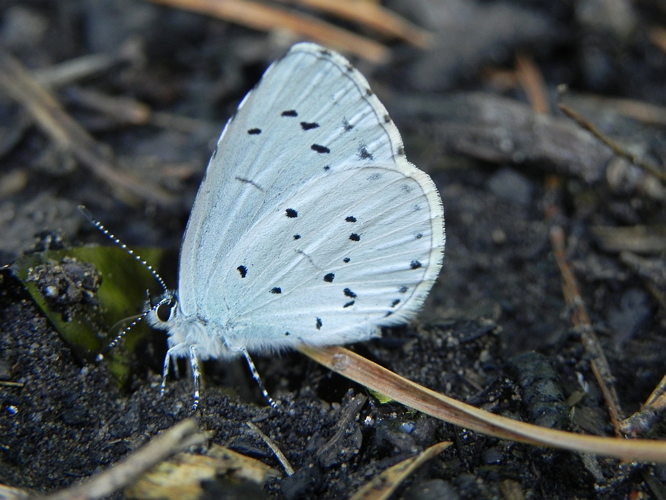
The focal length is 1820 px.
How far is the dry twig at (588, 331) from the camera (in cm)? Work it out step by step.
Opposite edges: (551, 226), (621, 433)
Real size ~ 1.2 cm
Apparent size = sqrt((621 - 551)**2 + (433 - 226)**2) = 219 px
Distance from the camera = focal length * real size / apparent size = 1820 * 1.2 / 219 = 10.0 cm
